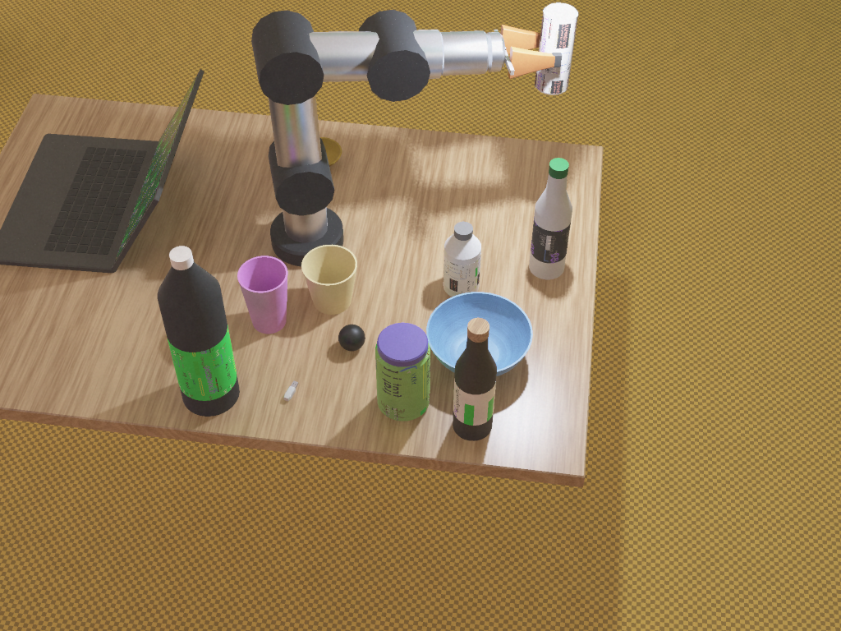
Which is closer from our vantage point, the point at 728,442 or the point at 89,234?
the point at 89,234

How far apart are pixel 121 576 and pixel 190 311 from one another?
3.327ft

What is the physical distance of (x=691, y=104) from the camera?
3.405 meters

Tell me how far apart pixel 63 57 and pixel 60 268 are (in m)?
1.768

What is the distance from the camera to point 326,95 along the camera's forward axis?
3.427m

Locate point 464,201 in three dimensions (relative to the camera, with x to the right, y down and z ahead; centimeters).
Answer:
(7.8, -20.2, 209.9)

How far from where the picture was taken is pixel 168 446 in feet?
8.622

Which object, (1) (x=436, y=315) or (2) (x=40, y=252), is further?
(2) (x=40, y=252)

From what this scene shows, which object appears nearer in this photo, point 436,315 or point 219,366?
point 219,366

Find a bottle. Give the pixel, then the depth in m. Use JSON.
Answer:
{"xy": [198, 336], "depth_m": 1.650}

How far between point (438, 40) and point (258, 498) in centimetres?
117.9

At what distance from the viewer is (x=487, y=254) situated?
2.015m

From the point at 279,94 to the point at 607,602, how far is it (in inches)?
49.71

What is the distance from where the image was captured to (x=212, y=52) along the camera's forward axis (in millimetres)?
3557

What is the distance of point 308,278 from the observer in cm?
186.0

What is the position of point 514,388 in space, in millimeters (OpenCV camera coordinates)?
(146, 113, 1829)

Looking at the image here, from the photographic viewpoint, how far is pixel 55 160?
2149mm

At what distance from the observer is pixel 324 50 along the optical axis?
171.9 cm
